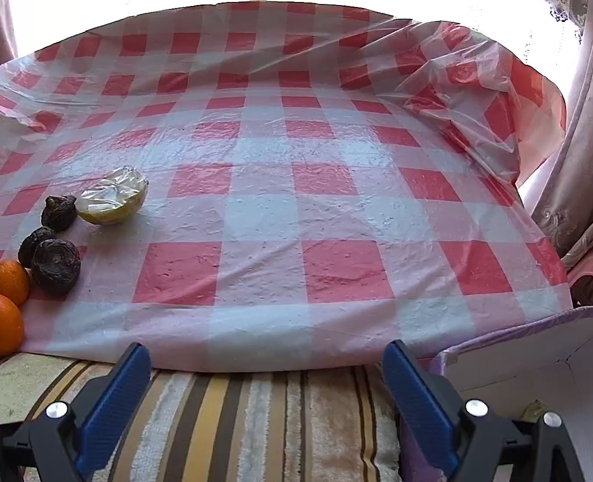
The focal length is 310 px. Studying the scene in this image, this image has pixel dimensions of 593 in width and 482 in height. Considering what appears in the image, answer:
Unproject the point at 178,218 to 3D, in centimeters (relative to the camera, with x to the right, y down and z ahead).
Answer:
(-9.5, -1.9, 23.5)

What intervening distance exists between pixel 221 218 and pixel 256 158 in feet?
0.323

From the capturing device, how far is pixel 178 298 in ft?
0.592

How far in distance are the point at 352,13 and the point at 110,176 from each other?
1.885ft

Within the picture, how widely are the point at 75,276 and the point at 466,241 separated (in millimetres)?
310

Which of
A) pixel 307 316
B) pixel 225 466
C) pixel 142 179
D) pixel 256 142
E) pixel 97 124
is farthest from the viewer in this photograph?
pixel 97 124

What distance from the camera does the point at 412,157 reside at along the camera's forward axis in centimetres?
33.4

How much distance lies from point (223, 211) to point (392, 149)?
0.711 ft

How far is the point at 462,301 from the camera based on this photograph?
19.1 cm

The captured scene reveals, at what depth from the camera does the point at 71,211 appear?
218 millimetres

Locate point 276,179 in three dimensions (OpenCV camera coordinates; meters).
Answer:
(-0.017, -0.056, 0.277)

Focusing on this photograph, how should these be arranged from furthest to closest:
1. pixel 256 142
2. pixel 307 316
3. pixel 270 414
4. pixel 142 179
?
pixel 256 142
pixel 142 179
pixel 307 316
pixel 270 414

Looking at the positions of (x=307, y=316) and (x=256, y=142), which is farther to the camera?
(x=256, y=142)

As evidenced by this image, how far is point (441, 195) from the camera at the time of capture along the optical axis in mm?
283

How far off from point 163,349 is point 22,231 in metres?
0.221

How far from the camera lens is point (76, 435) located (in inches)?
2.04

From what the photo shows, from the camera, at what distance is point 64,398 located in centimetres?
11.1

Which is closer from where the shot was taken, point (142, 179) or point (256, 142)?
point (142, 179)

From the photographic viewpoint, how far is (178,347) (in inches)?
6.15

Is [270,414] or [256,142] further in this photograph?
[256,142]

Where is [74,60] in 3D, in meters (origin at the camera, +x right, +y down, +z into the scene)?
(-0.458, -0.403, 0.441)

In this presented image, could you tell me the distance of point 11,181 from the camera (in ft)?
0.938

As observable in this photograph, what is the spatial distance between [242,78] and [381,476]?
0.601 m
